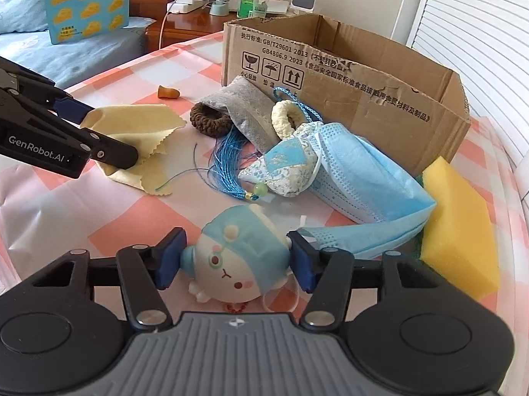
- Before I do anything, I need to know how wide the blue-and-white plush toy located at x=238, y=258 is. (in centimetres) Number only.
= 4.7
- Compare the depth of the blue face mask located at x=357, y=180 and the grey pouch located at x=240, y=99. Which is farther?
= grey pouch
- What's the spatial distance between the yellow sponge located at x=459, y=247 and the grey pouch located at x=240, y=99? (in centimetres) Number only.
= 20.3
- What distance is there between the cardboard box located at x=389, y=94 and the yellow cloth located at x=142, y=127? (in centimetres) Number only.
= 19.6
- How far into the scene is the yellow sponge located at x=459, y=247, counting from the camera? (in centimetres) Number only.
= 12.3
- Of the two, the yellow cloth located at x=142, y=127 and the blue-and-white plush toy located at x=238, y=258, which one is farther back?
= yellow cloth
